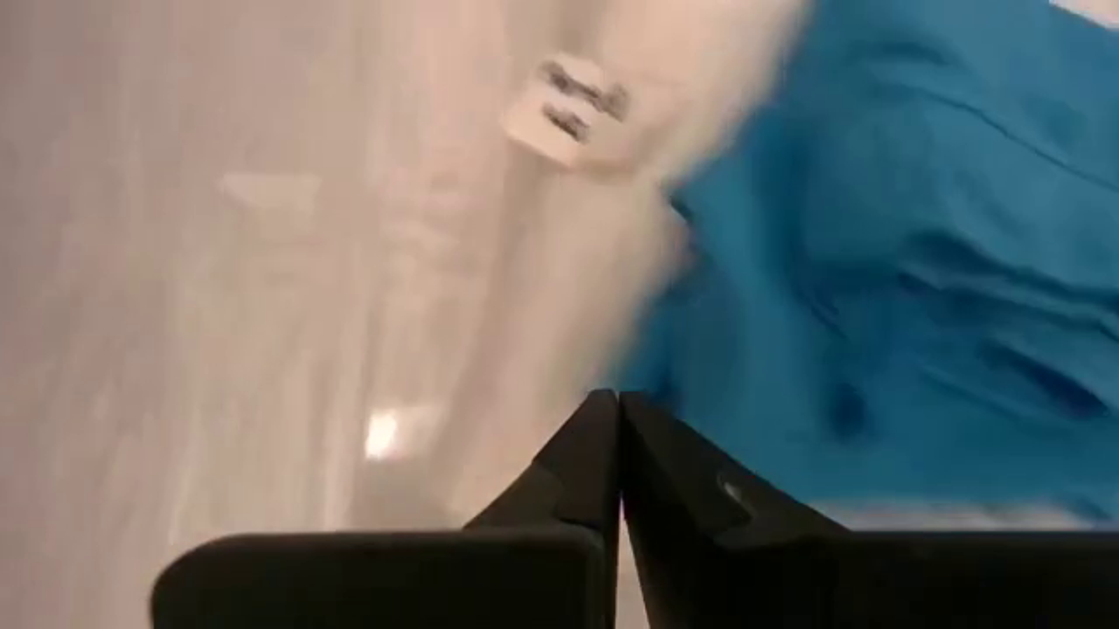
direction to move the white tag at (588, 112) to reach the blue fabric at (880, 346), left or right: right
Vertical direction of the blue fabric at (880, 346) from the white tag in the frame: down
